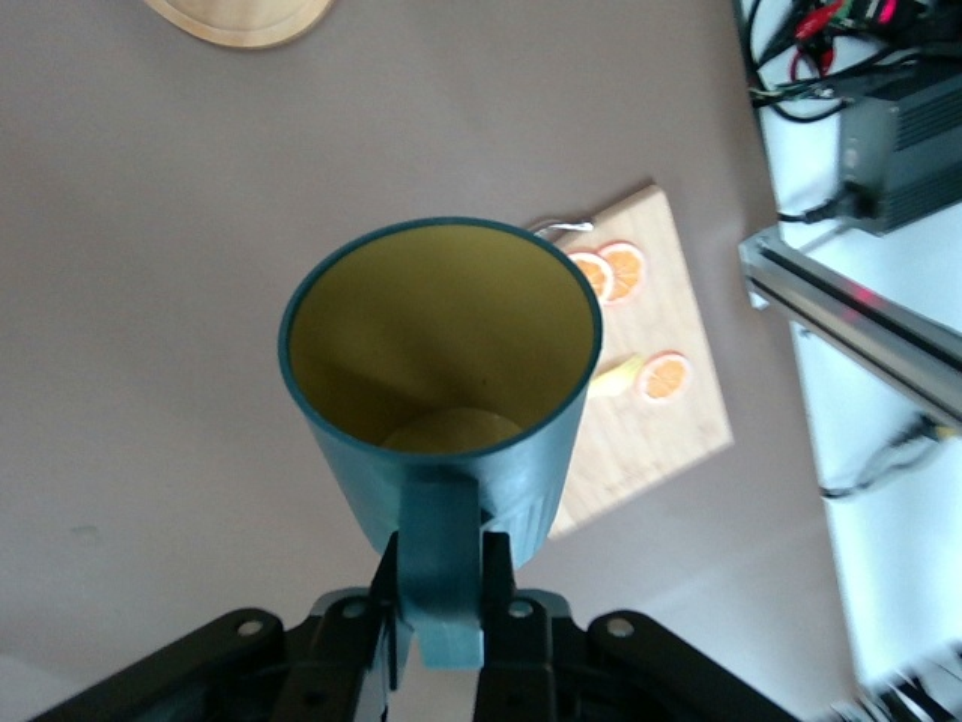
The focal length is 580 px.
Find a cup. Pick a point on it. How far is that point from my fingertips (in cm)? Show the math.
Where the fingertips would meet: at (449, 588), depth ≈ 16.4 cm
Cup: at (439, 346), depth ≈ 19.5 cm
Ahead = object depth - fingertip depth = 19.5 - 16.4 = 3.1 cm
Right of the fingertips ≈ -0.5 cm
Down from the fingertips ≈ -6.9 cm
Total distance = √(ahead² + right² + down²) = √(3.1² + (-0.5)² + (-6.9)²) = 7.6 cm
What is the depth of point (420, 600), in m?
0.122
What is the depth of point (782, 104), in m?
0.479
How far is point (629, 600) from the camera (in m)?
0.813
